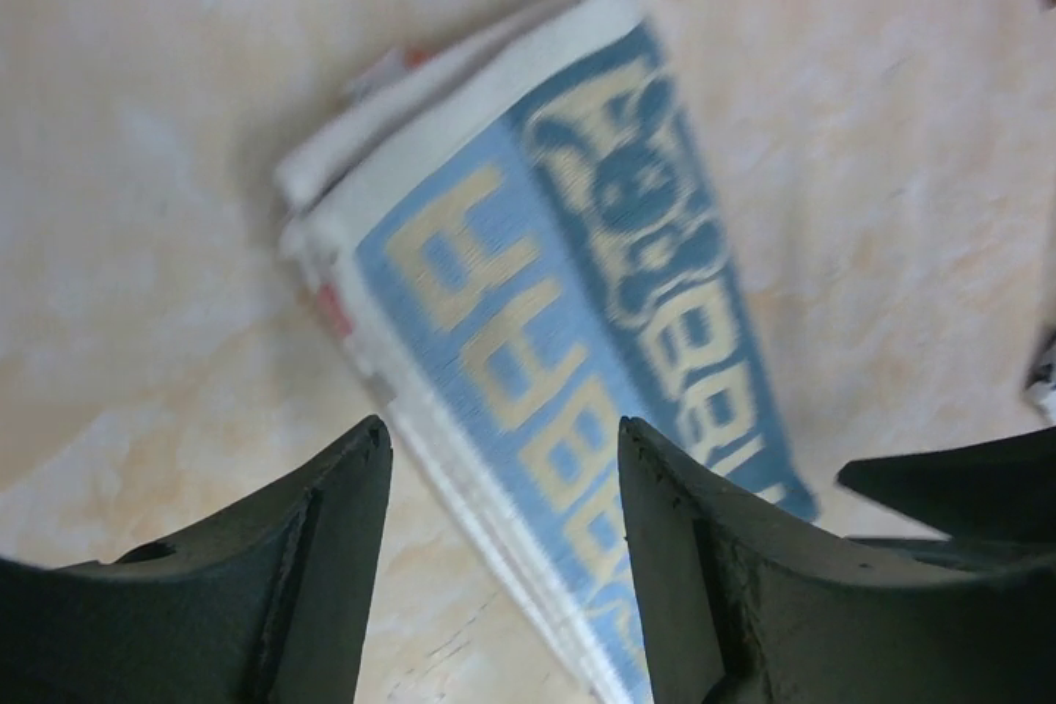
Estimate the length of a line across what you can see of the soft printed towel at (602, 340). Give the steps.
Physical size ≈ 13.4 cm
Opposite edges: (415, 454), (730, 263)
Size in pixels = √((730 − 415)² + (454 − 263)²) = 368 px
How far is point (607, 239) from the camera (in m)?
0.21
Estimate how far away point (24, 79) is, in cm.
14.1
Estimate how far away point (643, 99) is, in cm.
20.1
